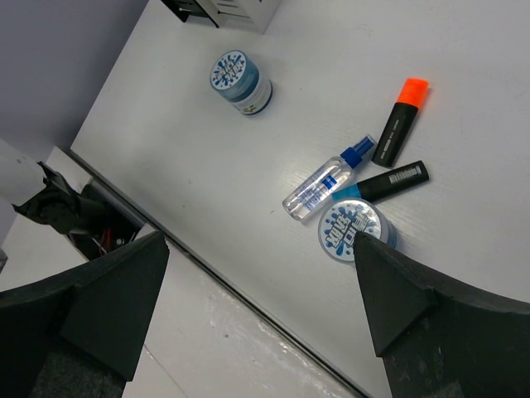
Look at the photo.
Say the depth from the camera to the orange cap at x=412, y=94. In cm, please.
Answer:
36.0 centimetres
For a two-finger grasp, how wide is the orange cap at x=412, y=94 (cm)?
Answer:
2.5 centimetres
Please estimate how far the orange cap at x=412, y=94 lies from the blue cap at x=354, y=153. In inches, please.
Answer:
3.6 inches
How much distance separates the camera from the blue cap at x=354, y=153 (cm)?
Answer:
37.0 centimetres
